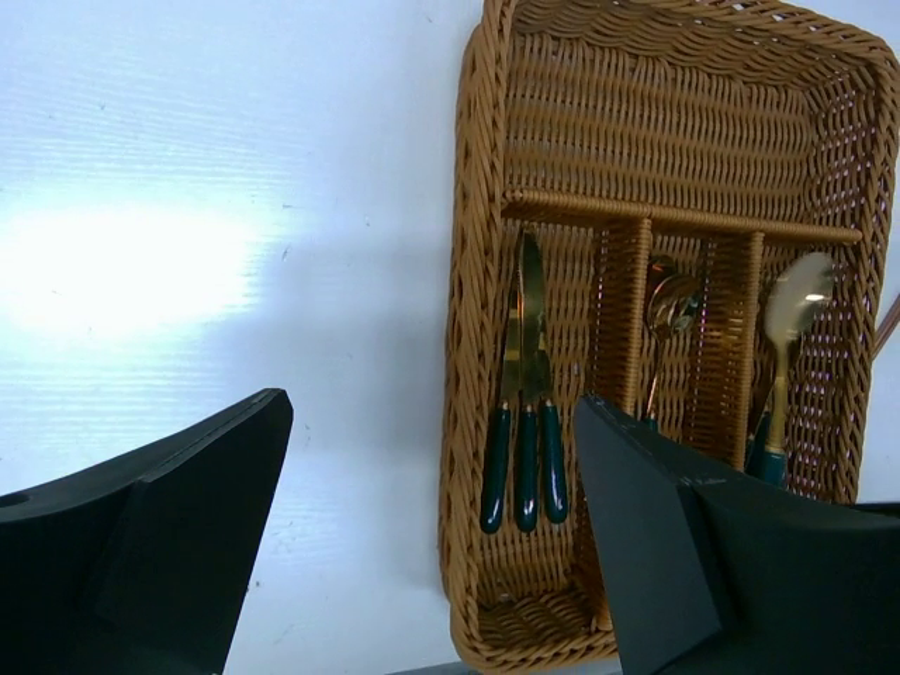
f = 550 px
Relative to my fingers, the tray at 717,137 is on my right.
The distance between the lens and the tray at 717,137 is 0.381 m.
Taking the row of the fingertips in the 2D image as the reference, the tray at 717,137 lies above it.
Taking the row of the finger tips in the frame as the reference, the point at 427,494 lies below it.
